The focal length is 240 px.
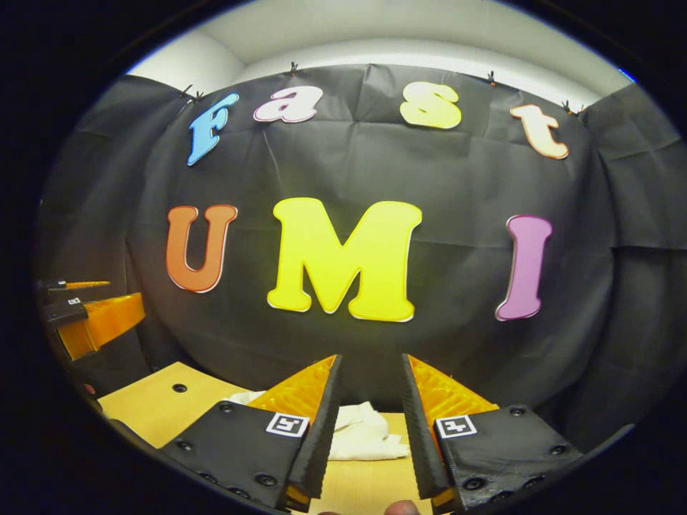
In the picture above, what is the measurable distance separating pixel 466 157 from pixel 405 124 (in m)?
0.20

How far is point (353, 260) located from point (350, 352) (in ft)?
0.80

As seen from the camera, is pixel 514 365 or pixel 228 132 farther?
pixel 228 132

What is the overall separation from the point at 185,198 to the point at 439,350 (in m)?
0.90

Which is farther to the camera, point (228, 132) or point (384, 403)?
point (228, 132)

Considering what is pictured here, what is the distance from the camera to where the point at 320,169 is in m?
0.54

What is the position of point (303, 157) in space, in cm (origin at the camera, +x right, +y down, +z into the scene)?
(-11.5, -30.0, 55.4)

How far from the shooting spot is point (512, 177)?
464mm

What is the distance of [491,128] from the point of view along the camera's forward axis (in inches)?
19.36

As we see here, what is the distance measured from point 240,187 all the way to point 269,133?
209 mm

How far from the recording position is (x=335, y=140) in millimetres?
553

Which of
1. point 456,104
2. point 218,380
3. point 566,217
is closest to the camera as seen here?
point 566,217

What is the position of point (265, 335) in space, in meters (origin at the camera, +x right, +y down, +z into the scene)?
(-0.208, 0.223, 0.539)

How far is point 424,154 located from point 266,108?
540mm

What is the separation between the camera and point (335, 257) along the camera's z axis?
501mm

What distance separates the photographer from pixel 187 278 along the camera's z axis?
0.60 meters

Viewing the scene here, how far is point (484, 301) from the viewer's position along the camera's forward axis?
1.451 ft

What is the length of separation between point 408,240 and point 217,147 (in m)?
0.69

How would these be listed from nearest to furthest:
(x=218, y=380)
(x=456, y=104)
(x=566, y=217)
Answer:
(x=566, y=217), (x=456, y=104), (x=218, y=380)

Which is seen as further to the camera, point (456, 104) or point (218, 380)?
point (218, 380)

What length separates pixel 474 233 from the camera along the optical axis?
46.2 centimetres

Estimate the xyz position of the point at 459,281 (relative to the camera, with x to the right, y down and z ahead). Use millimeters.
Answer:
(252, 59, 455)

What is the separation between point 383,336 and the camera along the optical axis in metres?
0.48
